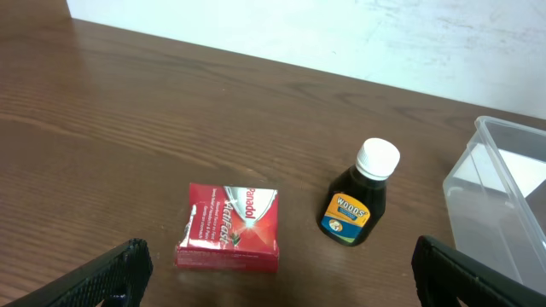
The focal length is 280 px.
i need the depth for the surface at x=84, y=199
I need it in inches. Number only. 10.8
the surface at x=221, y=109 vs the surface at x=20, y=185, which is further away surface at x=221, y=109
distance from camera to the surface at x=312, y=75 (inches)? Number only. 22.3
What distance is there between the surface at x=84, y=199 and the surface at x=221, y=109 (inches)? Number only. 8.7
distance from camera to the surface at x=472, y=159 (inches)? Number only. 12.4
what's the gap in depth from the surface at x=388, y=253 to the surface at x=527, y=48
I need it in inches. Number only. 8.8
